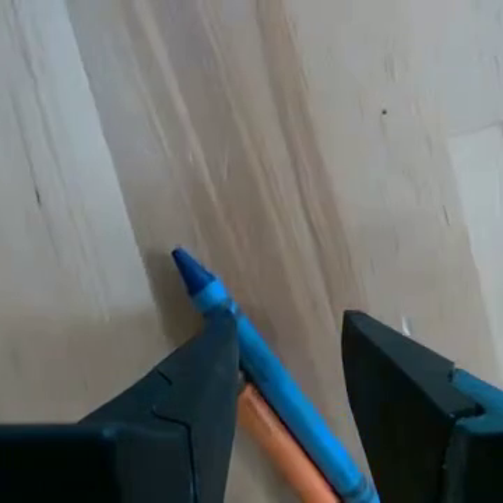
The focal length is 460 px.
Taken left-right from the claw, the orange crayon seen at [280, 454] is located 4 millimeters left.
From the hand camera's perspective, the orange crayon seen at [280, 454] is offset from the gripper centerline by 36 millimeters down.
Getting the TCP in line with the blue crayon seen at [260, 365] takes 9 millimeters left and 12 millimeters down.
